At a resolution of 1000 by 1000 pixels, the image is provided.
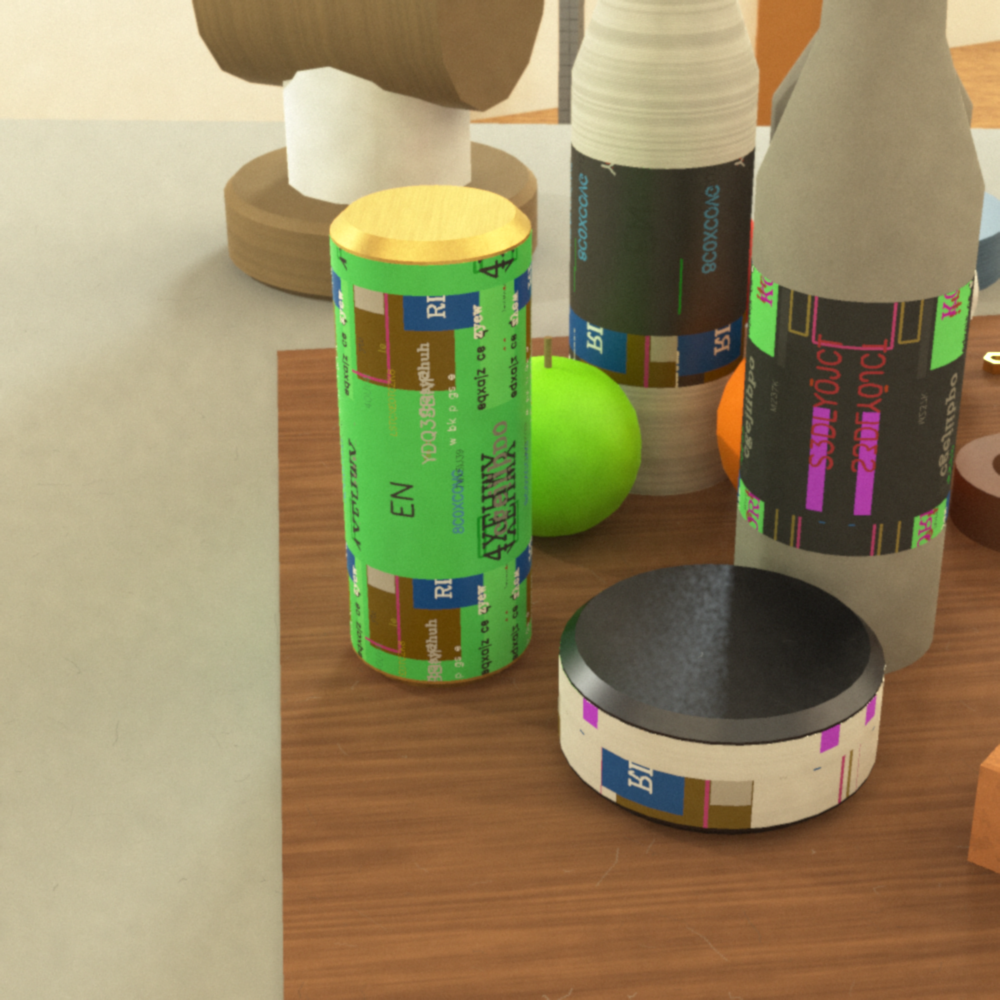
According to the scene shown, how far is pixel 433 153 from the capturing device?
0.804 m

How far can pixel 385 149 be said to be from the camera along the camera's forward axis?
31.29 inches

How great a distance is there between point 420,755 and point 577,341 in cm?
18.3

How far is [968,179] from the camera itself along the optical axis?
480mm

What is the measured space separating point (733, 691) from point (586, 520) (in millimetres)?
137

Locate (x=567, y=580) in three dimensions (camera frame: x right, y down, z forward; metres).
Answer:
(0.021, 0.025, 0.586)

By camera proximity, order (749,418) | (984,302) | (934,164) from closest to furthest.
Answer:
(934,164), (749,418), (984,302)

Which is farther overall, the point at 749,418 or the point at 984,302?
the point at 984,302

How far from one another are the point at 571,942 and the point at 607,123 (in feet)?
0.875

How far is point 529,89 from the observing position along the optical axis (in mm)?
4159

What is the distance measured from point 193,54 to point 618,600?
11.337 feet

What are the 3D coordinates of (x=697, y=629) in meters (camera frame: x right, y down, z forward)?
(0.052, 0.034, 0.493)

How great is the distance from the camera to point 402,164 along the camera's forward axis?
0.800 meters

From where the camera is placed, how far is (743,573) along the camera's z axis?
0.519 meters

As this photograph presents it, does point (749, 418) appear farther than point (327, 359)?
No

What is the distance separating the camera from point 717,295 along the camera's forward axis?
0.609 meters

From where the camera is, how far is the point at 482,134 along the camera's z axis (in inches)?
40.16

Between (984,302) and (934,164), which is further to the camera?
(984,302)

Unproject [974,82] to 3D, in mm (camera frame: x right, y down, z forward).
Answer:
(1110, -977, 4370)

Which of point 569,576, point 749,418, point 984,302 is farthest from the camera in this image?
point 984,302

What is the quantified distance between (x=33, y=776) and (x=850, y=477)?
233mm

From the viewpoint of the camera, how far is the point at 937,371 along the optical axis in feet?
1.631

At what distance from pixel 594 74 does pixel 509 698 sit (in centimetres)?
19.9
